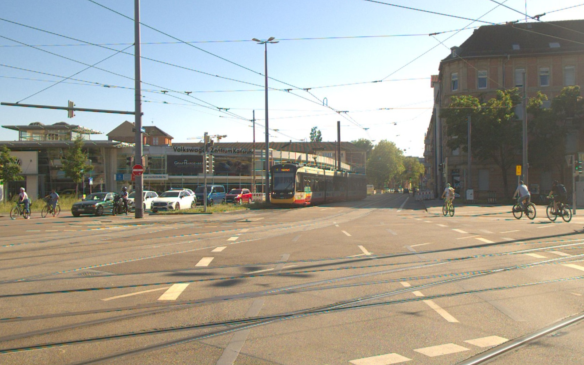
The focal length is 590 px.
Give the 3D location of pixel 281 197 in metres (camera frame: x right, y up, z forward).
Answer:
(-0.86, -1.10, 46.50)

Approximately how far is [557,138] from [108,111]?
142 ft

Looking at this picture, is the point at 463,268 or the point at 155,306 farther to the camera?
the point at 463,268

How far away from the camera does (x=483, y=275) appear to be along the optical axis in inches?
385

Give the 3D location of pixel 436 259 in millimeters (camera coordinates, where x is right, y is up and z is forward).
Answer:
(3025, -1538, 12318)

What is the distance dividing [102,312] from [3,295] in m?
2.16

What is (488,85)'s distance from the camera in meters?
66.0

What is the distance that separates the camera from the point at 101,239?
705 inches

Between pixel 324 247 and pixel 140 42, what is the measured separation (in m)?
20.8

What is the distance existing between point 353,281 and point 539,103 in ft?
185

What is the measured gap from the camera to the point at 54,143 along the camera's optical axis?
244ft

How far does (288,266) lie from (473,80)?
60.1 meters

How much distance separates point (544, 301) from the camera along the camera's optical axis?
769cm

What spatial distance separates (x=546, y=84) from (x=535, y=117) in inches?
457

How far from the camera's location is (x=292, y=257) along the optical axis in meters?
12.8

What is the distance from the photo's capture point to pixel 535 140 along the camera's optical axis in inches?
2324

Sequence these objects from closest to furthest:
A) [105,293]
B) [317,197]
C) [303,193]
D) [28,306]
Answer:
[28,306]
[105,293]
[303,193]
[317,197]

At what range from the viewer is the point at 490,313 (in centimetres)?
696

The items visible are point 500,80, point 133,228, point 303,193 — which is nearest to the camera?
point 133,228

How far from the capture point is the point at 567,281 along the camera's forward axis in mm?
9148

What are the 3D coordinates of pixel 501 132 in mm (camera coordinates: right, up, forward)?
(20686, 4653, 57915)

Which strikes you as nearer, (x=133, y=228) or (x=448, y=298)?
(x=448, y=298)
